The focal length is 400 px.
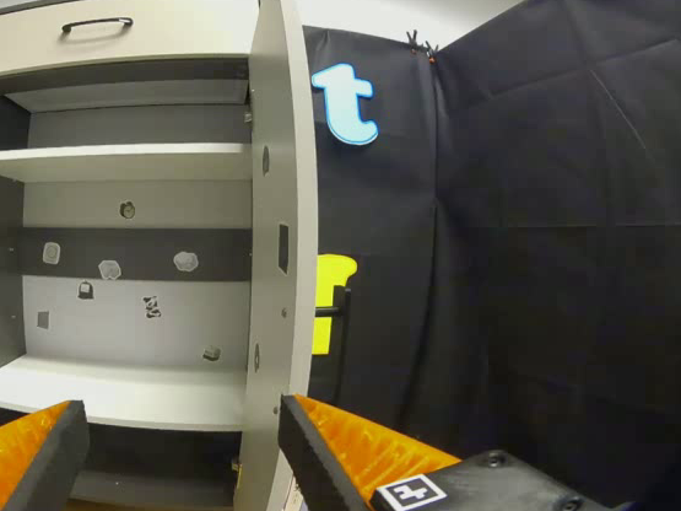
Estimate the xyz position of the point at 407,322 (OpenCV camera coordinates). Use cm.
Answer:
(18.9, 19.6, 103.2)

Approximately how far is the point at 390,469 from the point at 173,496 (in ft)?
2.159

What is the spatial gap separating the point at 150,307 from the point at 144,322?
0.038 metres

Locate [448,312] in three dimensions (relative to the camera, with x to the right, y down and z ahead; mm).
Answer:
(291, 164, 996)

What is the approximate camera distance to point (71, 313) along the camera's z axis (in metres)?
0.649

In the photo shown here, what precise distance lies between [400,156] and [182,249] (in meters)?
0.624

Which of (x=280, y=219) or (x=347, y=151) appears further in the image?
(x=347, y=151)

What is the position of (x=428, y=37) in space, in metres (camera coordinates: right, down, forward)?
(0.406, -0.839, 1.213)

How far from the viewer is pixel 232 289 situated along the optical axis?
76.1 centimetres

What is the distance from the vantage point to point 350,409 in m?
0.991

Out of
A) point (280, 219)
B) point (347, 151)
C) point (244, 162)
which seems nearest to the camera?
point (280, 219)

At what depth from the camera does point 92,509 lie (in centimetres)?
52.6

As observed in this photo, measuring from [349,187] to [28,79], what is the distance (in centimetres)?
73.5

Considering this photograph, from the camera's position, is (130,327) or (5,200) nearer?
(5,200)

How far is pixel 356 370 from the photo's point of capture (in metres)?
0.984

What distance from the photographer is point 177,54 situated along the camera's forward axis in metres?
0.436

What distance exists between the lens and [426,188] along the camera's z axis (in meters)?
1.042

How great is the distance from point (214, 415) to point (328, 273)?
478 mm

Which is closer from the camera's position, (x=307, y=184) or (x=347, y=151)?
(x=307, y=184)

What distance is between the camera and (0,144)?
1.524 feet

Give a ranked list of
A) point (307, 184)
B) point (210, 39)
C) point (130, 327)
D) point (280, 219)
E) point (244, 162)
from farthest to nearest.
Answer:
point (130, 327) > point (244, 162) > point (210, 39) > point (280, 219) > point (307, 184)

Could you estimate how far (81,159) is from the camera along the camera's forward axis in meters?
0.440

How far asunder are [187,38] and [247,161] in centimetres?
22.5
